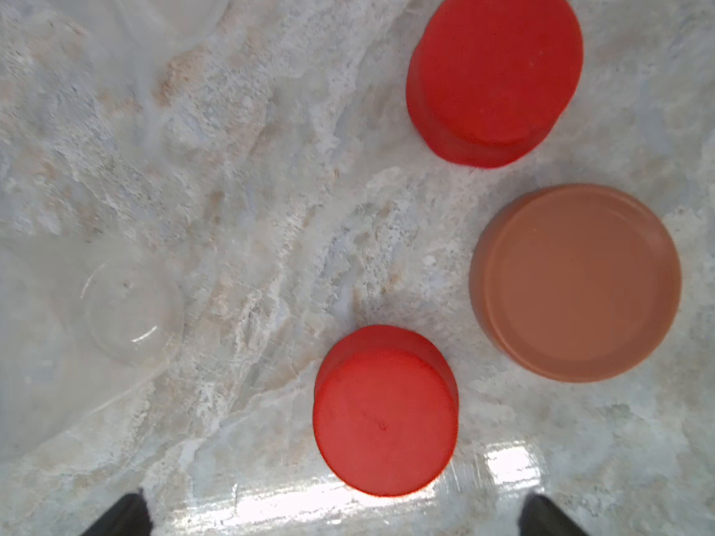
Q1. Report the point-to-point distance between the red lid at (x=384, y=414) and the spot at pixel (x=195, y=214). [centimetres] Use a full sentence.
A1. The actual distance between the red lid at (x=384, y=414) and the spot at pixel (x=195, y=214) is close to 13.5 centimetres.

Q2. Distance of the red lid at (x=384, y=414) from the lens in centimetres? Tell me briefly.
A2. The depth of the red lid at (x=384, y=414) is 17.9 centimetres.

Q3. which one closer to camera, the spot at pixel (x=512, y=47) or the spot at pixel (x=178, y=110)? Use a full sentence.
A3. Out of the spot at pixel (x=512, y=47) and the spot at pixel (x=178, y=110), closest to the camera is the spot at pixel (x=512, y=47).

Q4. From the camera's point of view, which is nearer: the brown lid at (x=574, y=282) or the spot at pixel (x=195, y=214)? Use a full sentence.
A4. Between the brown lid at (x=574, y=282) and the spot at pixel (x=195, y=214), the one more in the foreground is the brown lid at (x=574, y=282).

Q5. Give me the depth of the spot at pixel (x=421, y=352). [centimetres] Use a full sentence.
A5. From the lens, the spot at pixel (x=421, y=352) is about 18.4 centimetres away.

